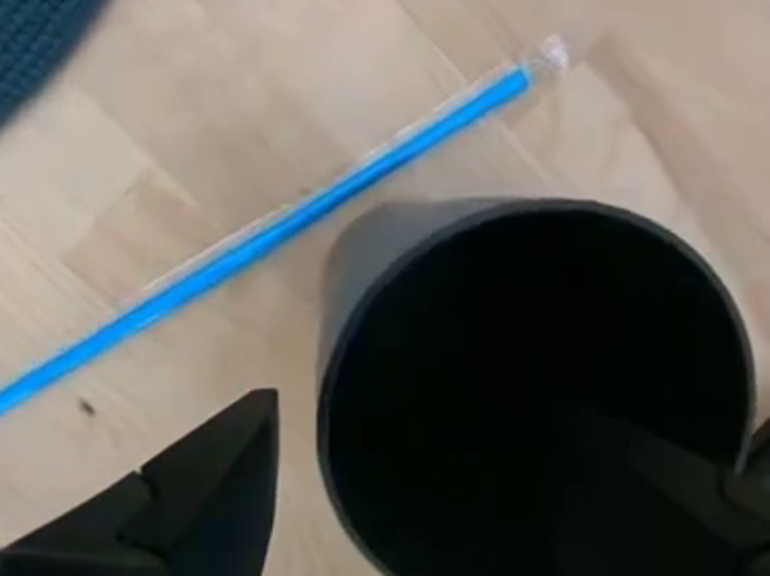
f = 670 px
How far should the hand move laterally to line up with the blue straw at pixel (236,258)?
Left 4.5 centimetres
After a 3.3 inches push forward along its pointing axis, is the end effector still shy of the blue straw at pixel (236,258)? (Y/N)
Y
